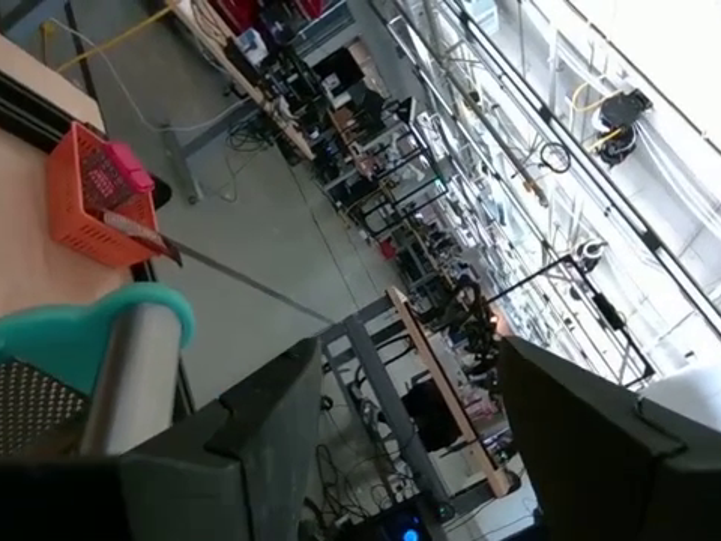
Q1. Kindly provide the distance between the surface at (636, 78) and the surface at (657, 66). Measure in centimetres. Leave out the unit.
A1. 21.8

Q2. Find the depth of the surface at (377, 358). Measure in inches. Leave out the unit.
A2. 109.5

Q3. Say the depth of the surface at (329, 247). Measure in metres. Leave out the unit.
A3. 5.329

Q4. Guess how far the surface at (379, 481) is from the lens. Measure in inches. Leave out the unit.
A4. 123.5

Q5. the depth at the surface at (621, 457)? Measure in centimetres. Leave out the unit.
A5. 6.3

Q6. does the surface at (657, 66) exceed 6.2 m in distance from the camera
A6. Nope

